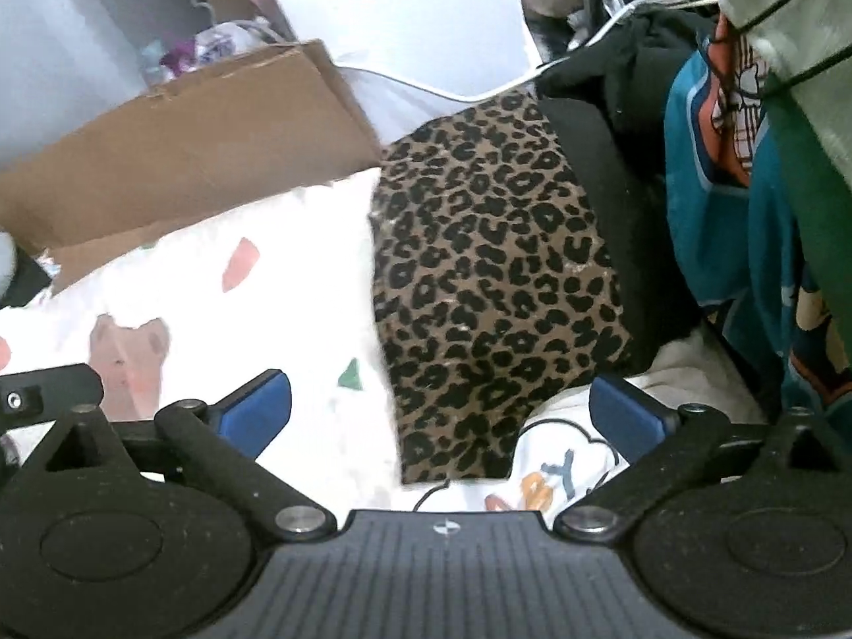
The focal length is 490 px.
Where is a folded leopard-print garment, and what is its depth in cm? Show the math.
Position in the image: (493, 268)
Edge pixels: (374, 308), (611, 267)
Size in the image = √((611 - 374)² + (308 - 267)²) = 241 px
Actual size ≈ 19.9 cm
Distance = focal length · actual size / size in the image = 490 · 19.9 / 241 = 40.5 cm
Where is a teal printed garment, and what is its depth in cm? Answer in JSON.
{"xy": [731, 209], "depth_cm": 27.9}
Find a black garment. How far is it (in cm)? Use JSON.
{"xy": [599, 182], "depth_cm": 44.4}
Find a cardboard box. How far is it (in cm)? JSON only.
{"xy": [190, 143], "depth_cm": 54.3}
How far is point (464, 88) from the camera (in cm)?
51.0
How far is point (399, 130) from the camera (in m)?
0.551
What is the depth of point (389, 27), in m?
0.445
